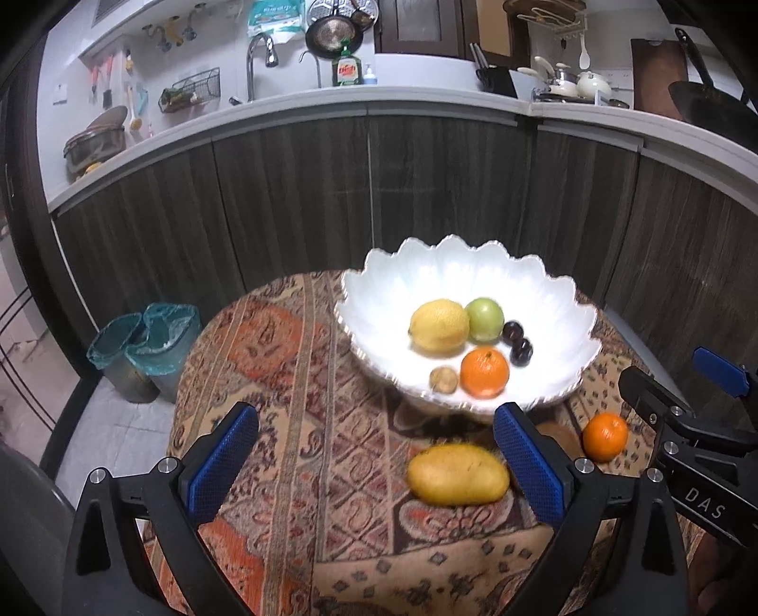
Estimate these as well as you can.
Operator: How wide do my fingers need to spread to hold the lemon at (438, 328)?
Robot: 6.0 cm
Operator: Which object has the greater depth, the lemon at (438, 328) or the yellow mango at (446, 475)?
Robot: The lemon
Operator: Which is closest to the camera between the white scalloped bowl and the green apple?
Robot: The green apple
